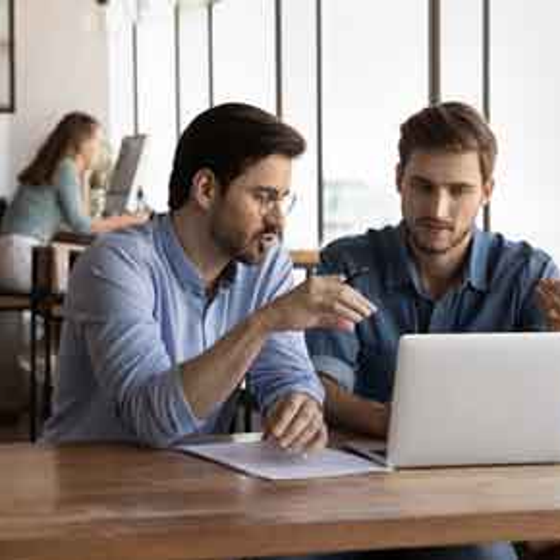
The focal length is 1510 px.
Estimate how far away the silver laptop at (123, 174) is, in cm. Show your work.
Edge pixels: (134, 134), (115, 215)
Real span ~ 33.6 cm
Apparent span = sqrt((134 - 115)**2 + (215 - 134)**2) = 83 px
Distance from the camera = focal length * real span / apparent span = 1510 * 33.6 / 83 = 611.3 cm
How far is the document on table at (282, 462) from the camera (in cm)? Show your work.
Edge pixels: (176, 447), (387, 469)
Real span ~ 28.4 cm
Apparent span = sqrt((387 - 176)**2 + (469 - 447)**2) = 212 px
Distance from the camera = focal length * real span / apparent span = 1510 * 28.4 / 212 = 202.3 cm
